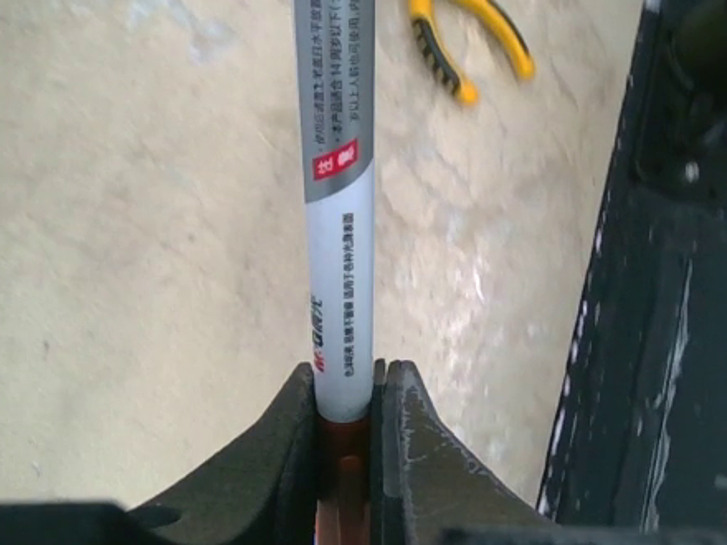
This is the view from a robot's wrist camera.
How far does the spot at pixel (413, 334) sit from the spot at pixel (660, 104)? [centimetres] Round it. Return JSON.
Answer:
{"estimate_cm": 22}
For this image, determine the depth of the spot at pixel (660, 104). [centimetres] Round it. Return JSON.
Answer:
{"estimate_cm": 44}
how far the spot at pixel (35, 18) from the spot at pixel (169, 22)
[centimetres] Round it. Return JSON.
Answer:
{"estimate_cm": 7}
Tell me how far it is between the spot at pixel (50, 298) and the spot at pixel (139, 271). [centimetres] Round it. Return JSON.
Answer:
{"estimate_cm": 4}
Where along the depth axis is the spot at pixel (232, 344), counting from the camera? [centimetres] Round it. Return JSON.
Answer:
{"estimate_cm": 35}
